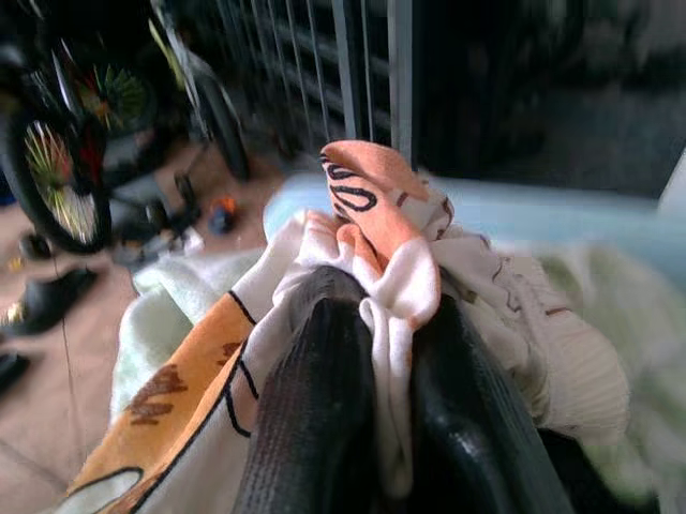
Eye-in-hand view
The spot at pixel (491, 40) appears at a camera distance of 1.027 meters.
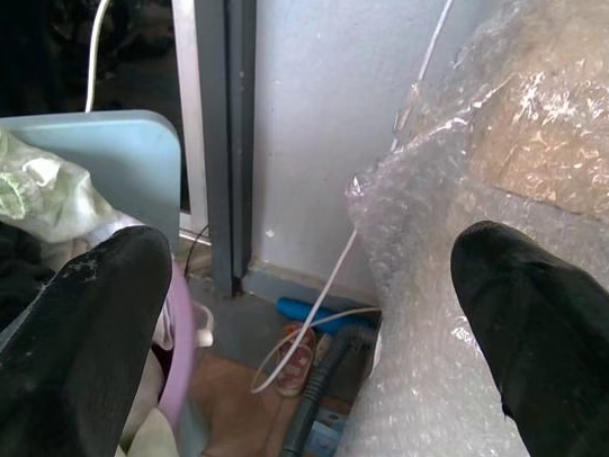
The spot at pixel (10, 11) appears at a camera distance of 0.943 meters.
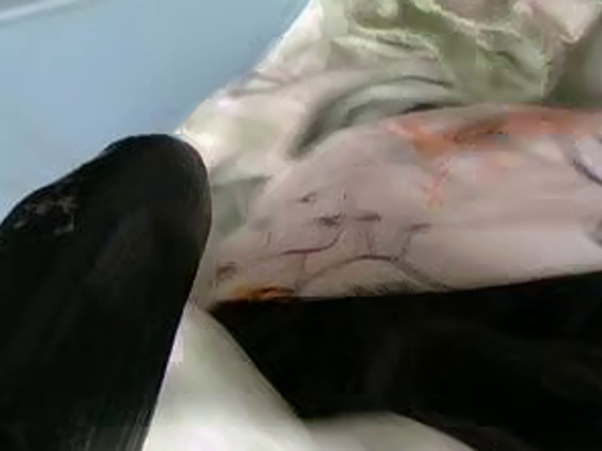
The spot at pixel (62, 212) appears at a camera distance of 0.079 meters.
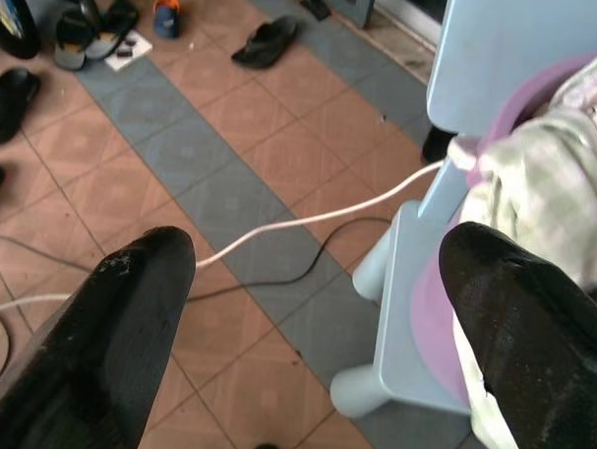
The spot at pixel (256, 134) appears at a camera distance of 1.016 meters.
